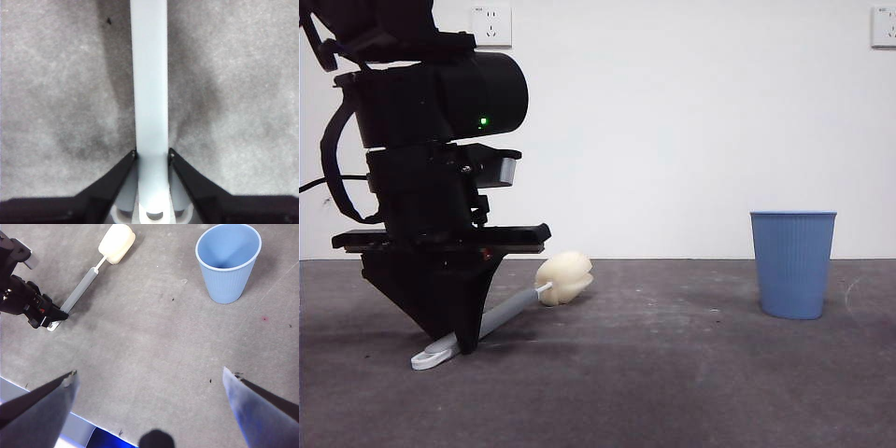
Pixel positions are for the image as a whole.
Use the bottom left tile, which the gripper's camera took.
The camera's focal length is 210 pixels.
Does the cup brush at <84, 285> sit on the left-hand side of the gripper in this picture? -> Yes
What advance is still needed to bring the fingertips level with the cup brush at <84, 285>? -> 13.7 inches
